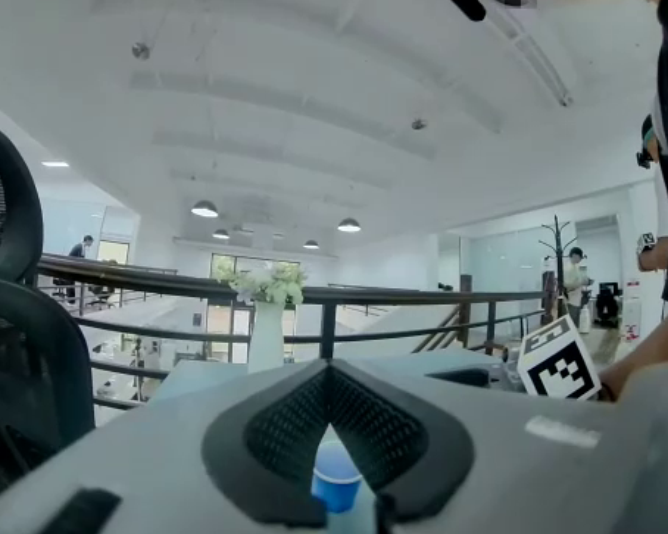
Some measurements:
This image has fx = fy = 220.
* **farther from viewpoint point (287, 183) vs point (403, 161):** point (287, 183)
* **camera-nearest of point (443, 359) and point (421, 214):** point (443, 359)
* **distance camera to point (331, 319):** 102 centimetres
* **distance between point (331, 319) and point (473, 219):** 355 centimetres
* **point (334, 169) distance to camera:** 452 centimetres
